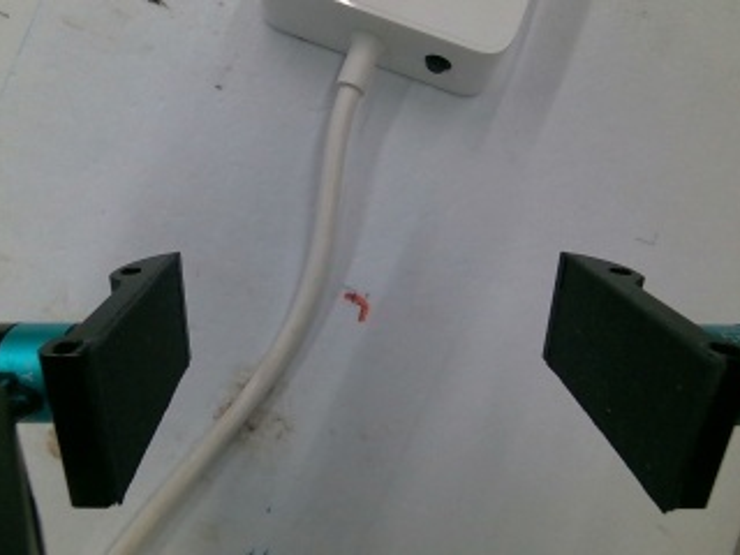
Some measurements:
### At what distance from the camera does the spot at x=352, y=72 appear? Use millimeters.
Roughly 166 millimeters.

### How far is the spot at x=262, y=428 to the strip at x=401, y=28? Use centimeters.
Roughly 13.8 centimeters.

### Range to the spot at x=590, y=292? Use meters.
Roughly 0.099 meters.

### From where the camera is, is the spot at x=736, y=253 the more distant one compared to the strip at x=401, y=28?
Yes.

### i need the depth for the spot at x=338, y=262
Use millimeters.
Roughly 176 millimeters.

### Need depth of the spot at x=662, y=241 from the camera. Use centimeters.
Roughly 18.3 centimeters.

